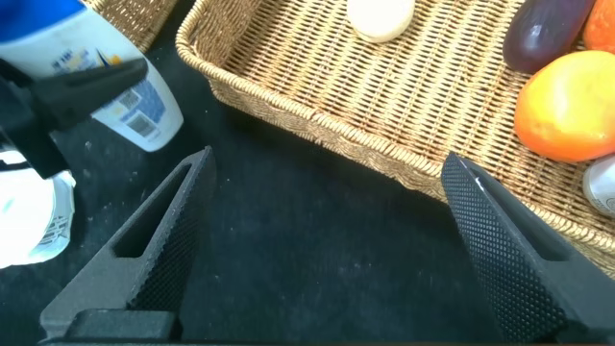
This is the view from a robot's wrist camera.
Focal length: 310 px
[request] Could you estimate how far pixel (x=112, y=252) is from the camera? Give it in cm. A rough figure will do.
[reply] Around 8 cm.
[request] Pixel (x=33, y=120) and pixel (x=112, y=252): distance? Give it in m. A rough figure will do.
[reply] About 0.14 m apart.
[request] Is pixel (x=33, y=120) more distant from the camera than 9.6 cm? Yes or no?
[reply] Yes
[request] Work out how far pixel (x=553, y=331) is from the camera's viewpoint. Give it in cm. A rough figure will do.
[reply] 6 cm from the camera.
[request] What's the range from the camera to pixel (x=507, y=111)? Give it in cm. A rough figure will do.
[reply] 26 cm or so.
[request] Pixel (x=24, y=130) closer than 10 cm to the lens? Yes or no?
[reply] No
